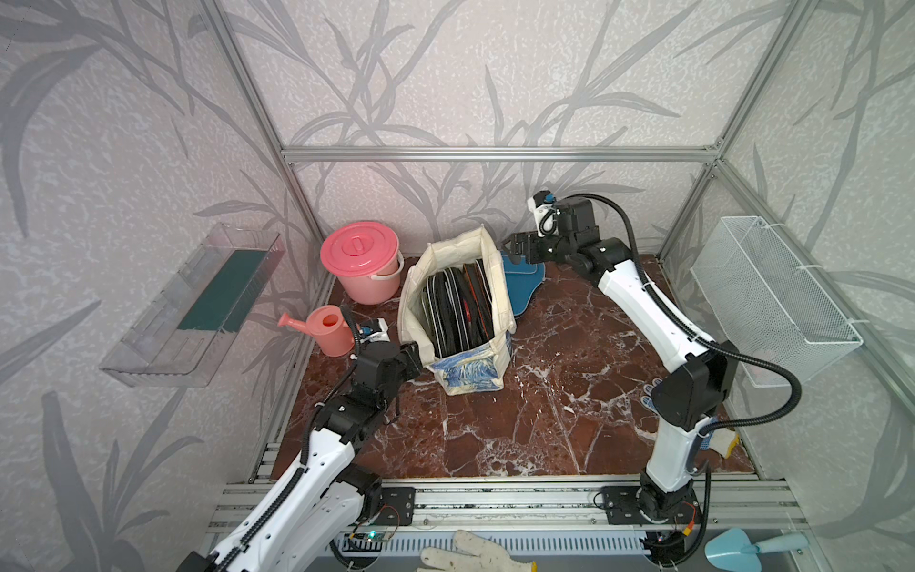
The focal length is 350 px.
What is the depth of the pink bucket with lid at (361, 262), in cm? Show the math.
Opposite edges: (361, 222), (361, 303)
Actual size ≈ 24.6 cm
Size in pixels = 303 - 222 = 81 px
Depth = focal length * actual size / size in pixels = 350 * 24.6 / 81 = 106.3 cm
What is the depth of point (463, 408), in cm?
88.9
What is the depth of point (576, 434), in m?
0.852
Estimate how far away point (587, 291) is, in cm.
113.3
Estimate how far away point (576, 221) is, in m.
0.618
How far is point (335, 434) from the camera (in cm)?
52.1
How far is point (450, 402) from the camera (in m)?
0.903
